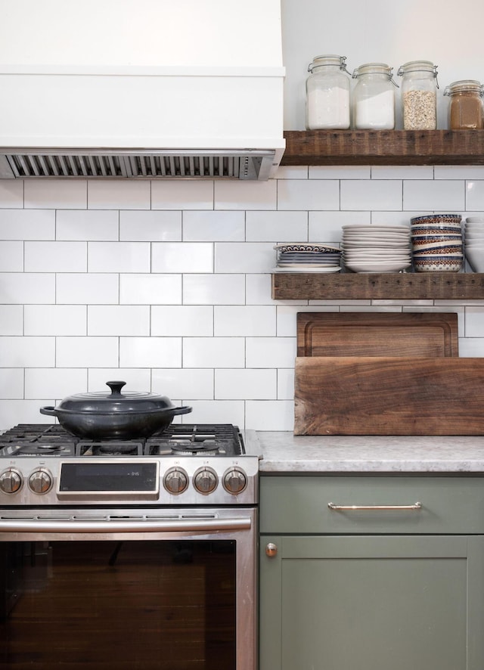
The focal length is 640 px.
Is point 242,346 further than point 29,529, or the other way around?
point 242,346

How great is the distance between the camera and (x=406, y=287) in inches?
89.7

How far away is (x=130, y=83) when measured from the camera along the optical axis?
6.51 feet

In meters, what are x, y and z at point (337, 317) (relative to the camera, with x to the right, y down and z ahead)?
(0.37, -0.07, 2.45)

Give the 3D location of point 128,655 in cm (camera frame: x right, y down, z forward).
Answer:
(-32, 89, 178)

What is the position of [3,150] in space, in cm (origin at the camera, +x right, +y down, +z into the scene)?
(-75, -58, 202)

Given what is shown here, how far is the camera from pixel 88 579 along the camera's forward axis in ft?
5.82

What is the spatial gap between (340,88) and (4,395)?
1.69 m

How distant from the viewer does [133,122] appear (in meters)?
1.99

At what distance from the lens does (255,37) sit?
2.02 meters

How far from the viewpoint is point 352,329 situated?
2449mm

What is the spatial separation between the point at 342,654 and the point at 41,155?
1.82 metres

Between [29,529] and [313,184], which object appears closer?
[29,529]

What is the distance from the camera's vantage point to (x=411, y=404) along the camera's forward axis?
2.32 metres

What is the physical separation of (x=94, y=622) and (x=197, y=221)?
1426mm

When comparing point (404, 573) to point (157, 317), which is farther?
point (157, 317)

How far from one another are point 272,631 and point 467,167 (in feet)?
5.95

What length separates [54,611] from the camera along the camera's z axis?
5.83 feet

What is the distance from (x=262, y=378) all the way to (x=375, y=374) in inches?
16.9

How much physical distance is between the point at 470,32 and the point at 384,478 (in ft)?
5.79

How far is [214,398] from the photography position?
2453mm
